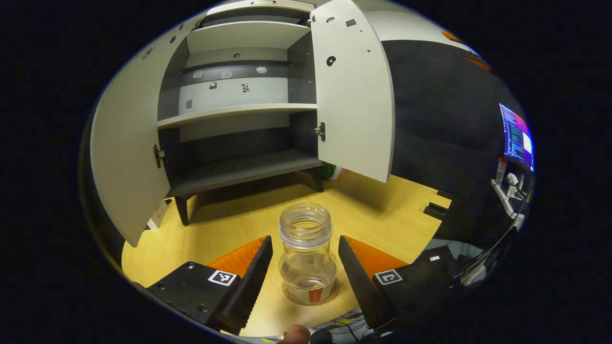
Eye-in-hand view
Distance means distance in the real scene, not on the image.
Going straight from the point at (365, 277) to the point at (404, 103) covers 106.3 centimetres.
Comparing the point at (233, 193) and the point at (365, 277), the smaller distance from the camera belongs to the point at (365, 277).
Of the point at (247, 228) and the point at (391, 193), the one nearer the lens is the point at (247, 228).
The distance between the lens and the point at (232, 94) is 50.7 centimetres.
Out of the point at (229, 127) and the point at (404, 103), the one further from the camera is the point at (404, 103).
